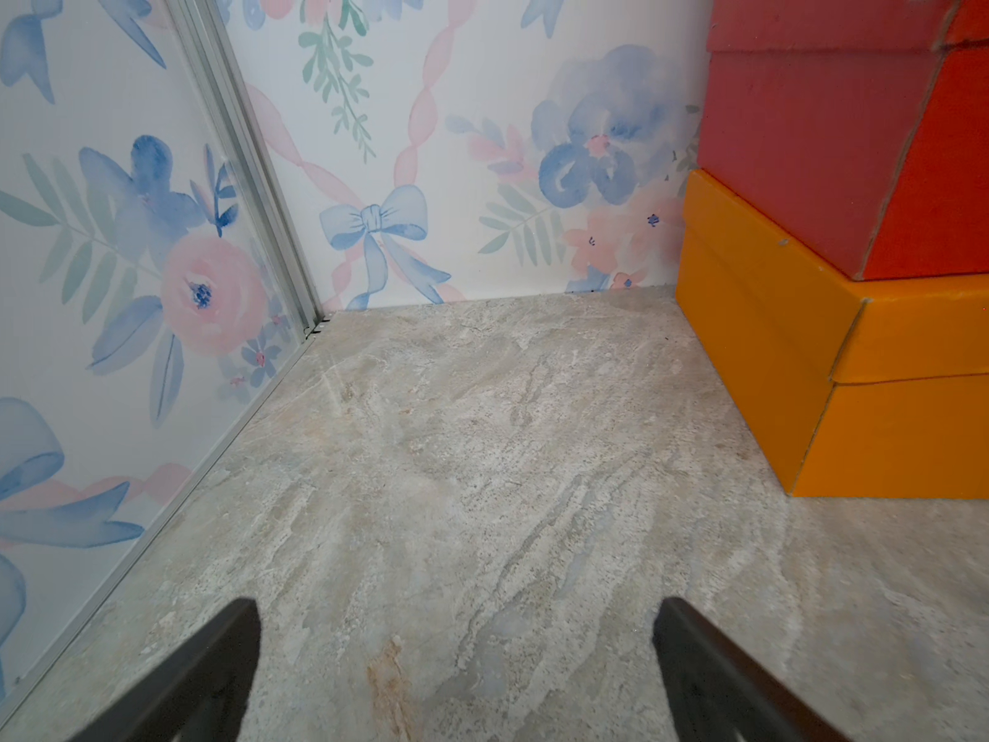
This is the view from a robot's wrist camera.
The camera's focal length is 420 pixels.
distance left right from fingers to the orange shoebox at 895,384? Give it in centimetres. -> Right by 20.1 cm.
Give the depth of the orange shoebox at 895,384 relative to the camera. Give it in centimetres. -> 19.2 cm.
